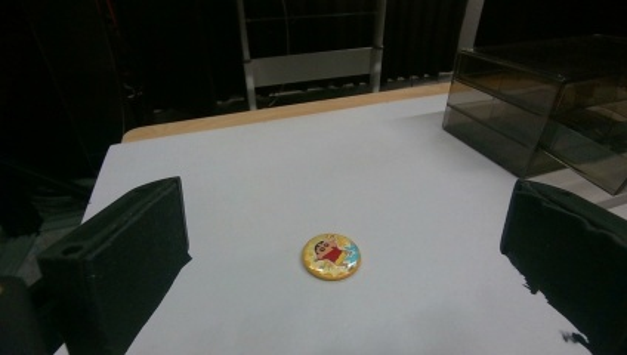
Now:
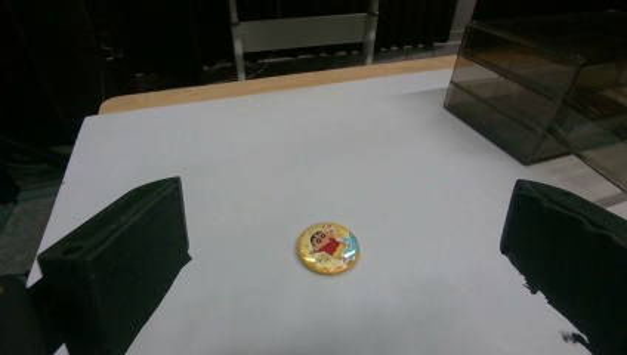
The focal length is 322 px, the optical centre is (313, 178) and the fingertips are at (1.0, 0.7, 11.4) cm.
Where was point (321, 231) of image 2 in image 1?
[324, 241]
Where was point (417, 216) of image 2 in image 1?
[417, 227]
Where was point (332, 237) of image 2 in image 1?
[334, 246]
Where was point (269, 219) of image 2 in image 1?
[276, 231]
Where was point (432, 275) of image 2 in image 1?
[431, 280]
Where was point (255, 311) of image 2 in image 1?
[261, 313]
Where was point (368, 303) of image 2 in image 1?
[369, 306]
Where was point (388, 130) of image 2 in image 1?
[389, 151]
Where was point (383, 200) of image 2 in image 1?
[384, 213]
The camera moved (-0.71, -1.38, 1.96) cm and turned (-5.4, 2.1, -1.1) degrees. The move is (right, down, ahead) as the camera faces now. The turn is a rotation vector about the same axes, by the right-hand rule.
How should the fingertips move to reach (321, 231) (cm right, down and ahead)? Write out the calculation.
In image 1: (324, 241)
Lens distortion: small
Corrected for the turn = (324, 241) rotated by (5.4, -2.1, 1.1) degrees = (311, 210)
Parallax in y = 210 - 231 = -21 px
Pixels from centre = 210 - 178 = 32 px
Depth = (focal length * move down - pixels from centre * move ahead) / parallax = (322 * (-1.38) - 32 * 1.96) / (-21) = (-444.36 - 62.72) / (-21) = -507.08 / (-21) = 24.1 cm
Right of the camera = (x - centre x) * depth / focal length = (321 - 313) * 24.1 / 322 = 0.6 cm
Down from the camera = (y - centre y) * depth / focal length = (231 - 178) * 24.1 / 322 = 4.0 cm
Offset = (right, down, depth) - fingertips = (0.6, 4.0, 24.1) - (1.0, 0.7, 11.4) = (-0.4, 3.3, 12.7) cm
Between the fingers? no
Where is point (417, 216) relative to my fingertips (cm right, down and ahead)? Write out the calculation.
In image 1: (417, 227)
Lens distortion: small
Corrected for the turn = (417, 227) rotated by (5.4, -2.1, 1.1) degrees = (402, 198)
Parallax in y = 198 - 216 = -18 px
Pixels from centre = 198 - 178 = 20 px
Depth = (focal length * move down - pixels from centre * move ahead) / parallax = (322 * (-1.38) - 20 * 1.96) / (-18) = (-444.36 - 39.2) / (-18) = -483.56 / (-18) = 26.9 cm
Right of the camera = (x - centre x) * depth / focal length = (417 - 313) * 26.9 / 322 = 8.7 cm
Down from the camera = (y - centre y) * depth / focal length = (216 - 178) * 26.9 / 322 = 3.2 cm
Offset = (right, down, depth) - fingertips = (8.7, 3.2, 26.9) - (1.0, 0.7, 11.4) = (7.7, 2.5, 15.5) cm
Between the fingers? no
